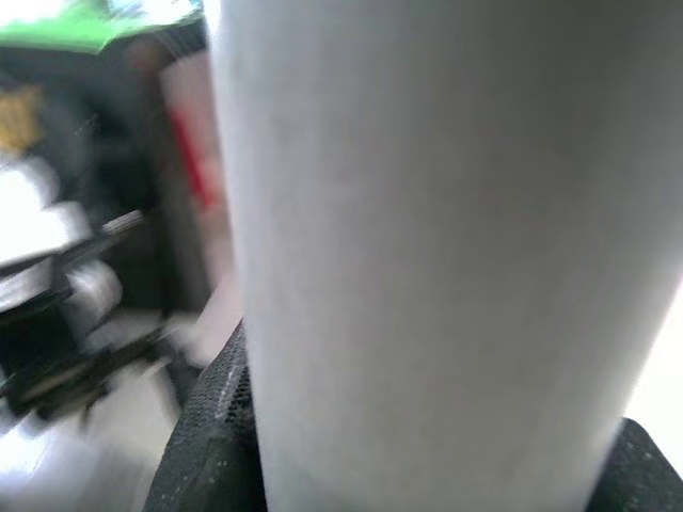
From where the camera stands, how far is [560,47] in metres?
0.039

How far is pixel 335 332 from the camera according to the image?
0.054 m

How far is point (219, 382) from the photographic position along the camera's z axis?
0.220 feet

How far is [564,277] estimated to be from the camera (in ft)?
0.157

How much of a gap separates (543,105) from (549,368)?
1.22 inches

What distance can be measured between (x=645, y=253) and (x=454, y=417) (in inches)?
1.17

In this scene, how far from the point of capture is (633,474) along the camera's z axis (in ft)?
0.206

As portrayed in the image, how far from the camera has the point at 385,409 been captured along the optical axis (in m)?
0.055

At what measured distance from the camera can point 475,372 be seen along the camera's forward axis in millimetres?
52

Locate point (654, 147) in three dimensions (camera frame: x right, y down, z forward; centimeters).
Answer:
(3.2, -1.0, 4.4)

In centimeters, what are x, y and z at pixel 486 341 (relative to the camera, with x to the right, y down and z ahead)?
(1.7, 1.1, 5.0)

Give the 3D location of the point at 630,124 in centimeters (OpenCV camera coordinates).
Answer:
(2.8, -1.2, 4.3)

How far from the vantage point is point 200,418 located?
63 mm

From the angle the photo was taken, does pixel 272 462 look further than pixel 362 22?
Yes

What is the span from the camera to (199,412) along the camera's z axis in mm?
64

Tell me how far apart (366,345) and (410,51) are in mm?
33
